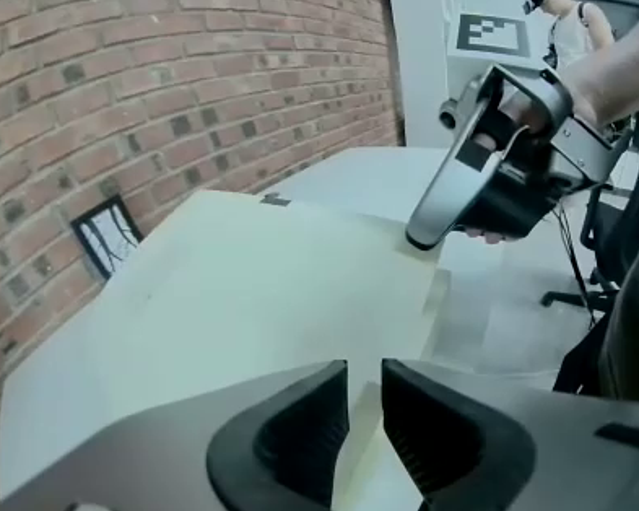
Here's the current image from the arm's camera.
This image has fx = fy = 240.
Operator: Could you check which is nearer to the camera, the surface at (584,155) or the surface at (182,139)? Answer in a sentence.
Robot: Of the surface at (584,155) and the surface at (182,139), the one in front from the camera's view is the surface at (584,155).
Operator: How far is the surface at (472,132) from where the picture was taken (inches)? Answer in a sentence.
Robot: Judging by eye, the surface at (472,132) is 5.0 in from the camera.
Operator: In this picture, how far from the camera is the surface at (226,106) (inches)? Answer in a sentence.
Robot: The camera depth at the surface at (226,106) is 22.2 in.
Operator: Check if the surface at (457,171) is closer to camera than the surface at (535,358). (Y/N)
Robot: Y
